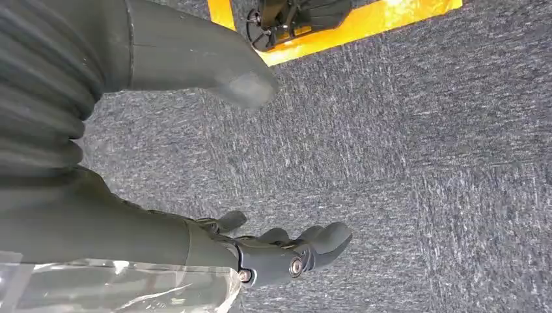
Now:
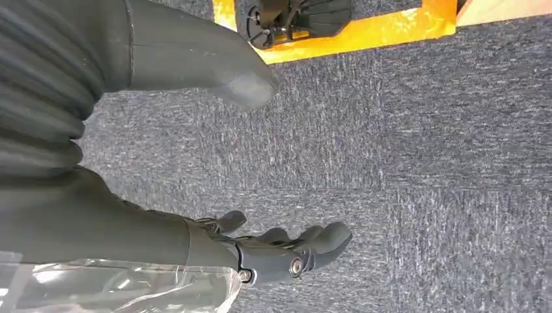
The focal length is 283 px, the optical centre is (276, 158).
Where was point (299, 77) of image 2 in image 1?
[305, 74]
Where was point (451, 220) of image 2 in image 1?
[485, 200]
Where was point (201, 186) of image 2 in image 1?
[217, 199]
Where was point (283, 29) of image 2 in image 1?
[285, 26]
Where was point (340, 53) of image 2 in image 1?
[344, 43]
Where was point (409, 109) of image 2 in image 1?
[424, 90]
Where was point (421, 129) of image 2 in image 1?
[440, 109]
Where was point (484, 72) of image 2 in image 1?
[499, 41]
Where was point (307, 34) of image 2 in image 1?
[309, 29]
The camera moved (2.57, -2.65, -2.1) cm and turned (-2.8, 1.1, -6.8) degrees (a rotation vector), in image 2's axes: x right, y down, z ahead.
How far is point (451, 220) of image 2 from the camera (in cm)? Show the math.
In image 1: (485, 200)
Lens distortion: small
Corrected for the turn = (485, 200) rotated by (2.8, -1.1, 6.8) degrees = (470, 209)
Disparity in x = 470 - 451 = 19 px
Pixels from centre = 470 - 276 = 194 px
Depth = (focal length · move right - pixels from centre · move ahead) / disparity = (283 · 2.57 - 194 · (-2.1)) / 19 = (727.31 - (-407.4)) / 19 = 1134.71 / 19 = 59.7 cm
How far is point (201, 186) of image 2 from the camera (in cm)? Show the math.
In image 1: (217, 199)
Lens distortion: small
Corrected for the turn = (217, 199) rotated by (2.8, -1.1, 6.8) degrees = (208, 178)
Disparity in y = 178 - 186 = -8 px, too small to triangulate
Estimated depth ≈ 82.1 cm
